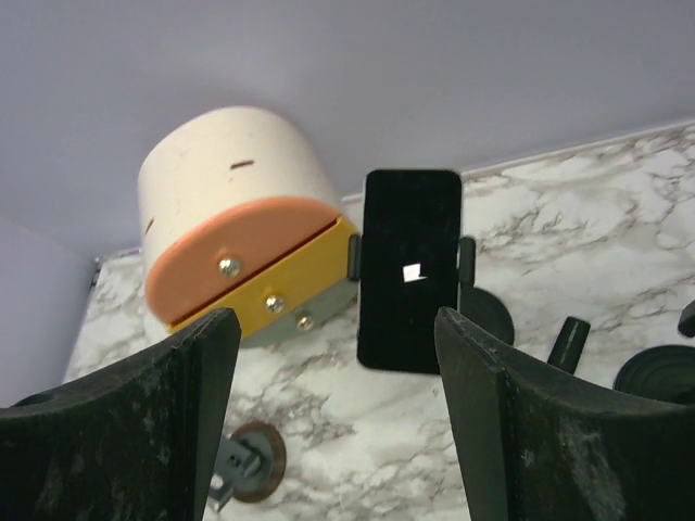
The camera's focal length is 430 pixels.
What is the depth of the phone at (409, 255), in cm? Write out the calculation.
Actual span: about 14.1 cm
Edges: (404, 371), (414, 171)
Apparent span = sqrt((414 - 404)^2 + (371 - 171)^2) = 200 px
Depth = focal length * actual span / apparent span = 430 * 14.1 / 200 = 30.3 cm
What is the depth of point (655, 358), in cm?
39.9
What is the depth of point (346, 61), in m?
0.45
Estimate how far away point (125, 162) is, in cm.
60.0
